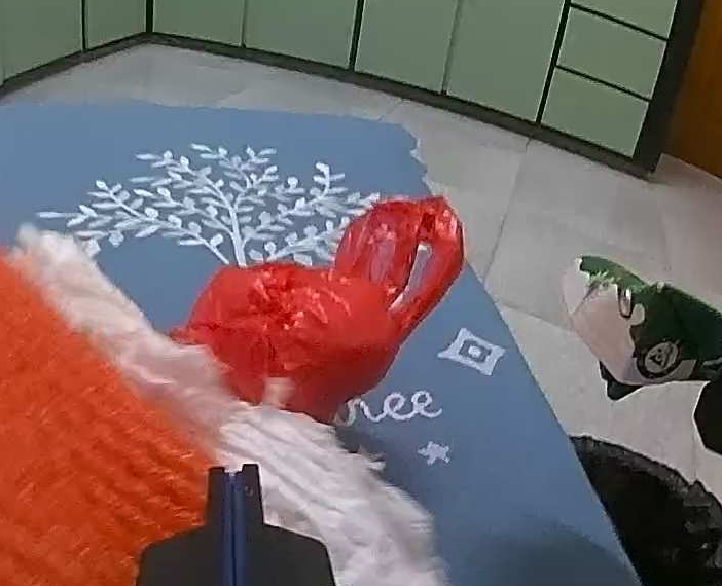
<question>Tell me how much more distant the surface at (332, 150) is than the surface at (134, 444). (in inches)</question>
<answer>About 12.2 inches.</answer>
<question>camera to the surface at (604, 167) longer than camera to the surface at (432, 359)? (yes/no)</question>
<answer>Yes.</answer>
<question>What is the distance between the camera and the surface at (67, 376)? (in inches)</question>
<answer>About 5.2 inches.</answer>
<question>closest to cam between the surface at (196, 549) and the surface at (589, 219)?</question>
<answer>The surface at (196, 549).</answer>
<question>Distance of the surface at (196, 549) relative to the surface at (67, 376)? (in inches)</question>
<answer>About 2.5 inches.</answer>
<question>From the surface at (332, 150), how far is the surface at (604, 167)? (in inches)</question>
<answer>About 75.3 inches.</answer>
